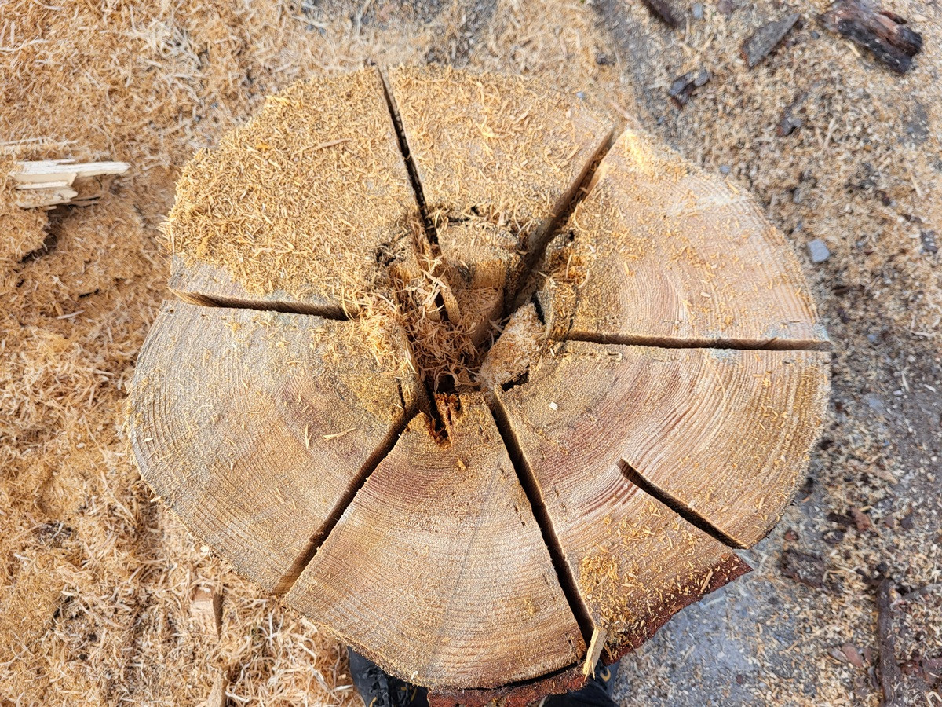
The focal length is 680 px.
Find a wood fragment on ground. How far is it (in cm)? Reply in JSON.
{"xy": [63, 182], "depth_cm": 59.5}
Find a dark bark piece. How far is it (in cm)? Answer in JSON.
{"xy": [767, 38], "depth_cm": 63.4}
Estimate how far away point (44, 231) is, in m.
0.60
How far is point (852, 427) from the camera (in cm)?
57.9
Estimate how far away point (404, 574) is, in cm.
36.1
